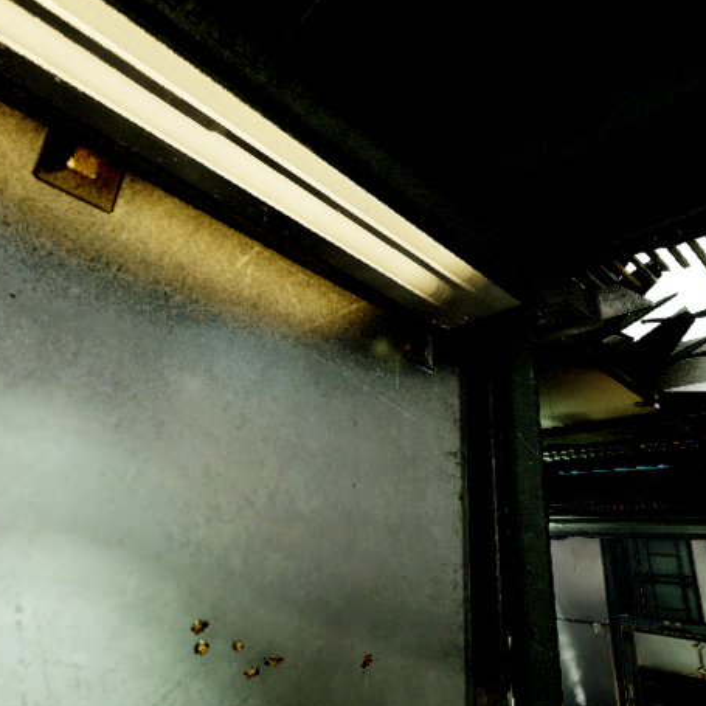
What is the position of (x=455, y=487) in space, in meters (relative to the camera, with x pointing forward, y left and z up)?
(1.48, -0.29, -0.39)

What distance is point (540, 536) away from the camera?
5.74 ft

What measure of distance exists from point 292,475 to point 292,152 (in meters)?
0.66

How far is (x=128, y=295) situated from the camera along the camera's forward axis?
91 cm

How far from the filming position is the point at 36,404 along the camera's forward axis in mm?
748

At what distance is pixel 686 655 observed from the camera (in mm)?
9660

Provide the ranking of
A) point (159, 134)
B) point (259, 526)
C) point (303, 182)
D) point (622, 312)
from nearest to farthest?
point (159, 134)
point (259, 526)
point (303, 182)
point (622, 312)

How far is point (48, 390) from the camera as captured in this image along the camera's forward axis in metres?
0.77

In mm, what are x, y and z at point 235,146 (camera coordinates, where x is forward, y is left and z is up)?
(986, 241, 414)

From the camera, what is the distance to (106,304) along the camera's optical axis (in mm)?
872

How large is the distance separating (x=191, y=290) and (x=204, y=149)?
276 mm

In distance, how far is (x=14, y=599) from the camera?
66 centimetres

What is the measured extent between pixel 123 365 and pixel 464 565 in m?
1.08

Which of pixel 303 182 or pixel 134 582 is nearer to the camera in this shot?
pixel 134 582

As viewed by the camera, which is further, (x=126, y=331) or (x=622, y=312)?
(x=622, y=312)

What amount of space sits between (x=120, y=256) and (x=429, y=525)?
1017mm

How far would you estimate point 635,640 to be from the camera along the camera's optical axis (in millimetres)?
10248

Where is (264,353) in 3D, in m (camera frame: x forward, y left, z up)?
(1.10, 0.20, 0.00)

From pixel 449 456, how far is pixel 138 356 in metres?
0.96

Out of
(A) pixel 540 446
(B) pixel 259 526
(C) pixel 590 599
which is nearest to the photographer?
(B) pixel 259 526

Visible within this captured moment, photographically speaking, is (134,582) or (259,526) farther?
(259,526)

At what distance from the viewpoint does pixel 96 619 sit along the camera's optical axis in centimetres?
73

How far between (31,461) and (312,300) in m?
0.73
